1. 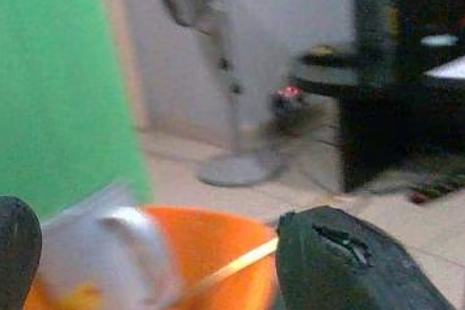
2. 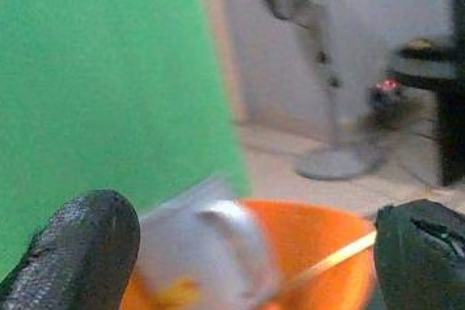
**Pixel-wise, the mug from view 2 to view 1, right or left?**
left

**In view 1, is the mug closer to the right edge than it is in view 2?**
no

